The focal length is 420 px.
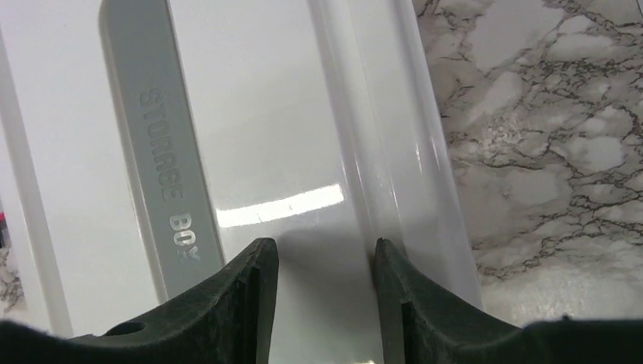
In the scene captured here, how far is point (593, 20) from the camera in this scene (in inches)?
9.78

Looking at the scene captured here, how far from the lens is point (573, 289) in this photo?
0.841 feet

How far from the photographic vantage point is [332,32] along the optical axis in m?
0.151

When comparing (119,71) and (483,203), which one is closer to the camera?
(119,71)

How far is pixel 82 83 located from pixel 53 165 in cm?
3.9

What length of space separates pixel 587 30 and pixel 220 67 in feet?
0.738

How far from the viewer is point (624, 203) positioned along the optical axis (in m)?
0.245

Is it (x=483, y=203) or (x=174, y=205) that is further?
(x=483, y=203)

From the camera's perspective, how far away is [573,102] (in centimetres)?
25.4

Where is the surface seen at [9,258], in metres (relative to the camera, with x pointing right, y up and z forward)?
(-0.332, -0.081, 0.453)

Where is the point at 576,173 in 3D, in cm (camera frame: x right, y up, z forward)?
(16.0, 0.5, 25.4)

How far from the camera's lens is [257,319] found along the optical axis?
4.28 inches

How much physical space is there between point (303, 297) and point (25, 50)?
0.166 m

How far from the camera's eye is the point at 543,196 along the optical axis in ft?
0.858

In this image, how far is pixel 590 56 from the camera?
249 mm

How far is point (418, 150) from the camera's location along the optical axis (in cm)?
13.9

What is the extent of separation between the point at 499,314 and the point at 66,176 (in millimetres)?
263

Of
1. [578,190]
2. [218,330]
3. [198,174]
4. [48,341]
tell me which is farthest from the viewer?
[578,190]

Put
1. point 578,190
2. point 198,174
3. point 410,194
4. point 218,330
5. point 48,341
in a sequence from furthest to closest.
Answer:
point 578,190 → point 198,174 → point 410,194 → point 218,330 → point 48,341

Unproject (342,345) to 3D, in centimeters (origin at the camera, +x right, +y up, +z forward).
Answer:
(0.7, -5.8, 14.6)

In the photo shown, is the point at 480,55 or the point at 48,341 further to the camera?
the point at 480,55

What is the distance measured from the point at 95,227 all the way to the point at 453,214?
0.484 ft

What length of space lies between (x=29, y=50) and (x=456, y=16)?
0.793 feet
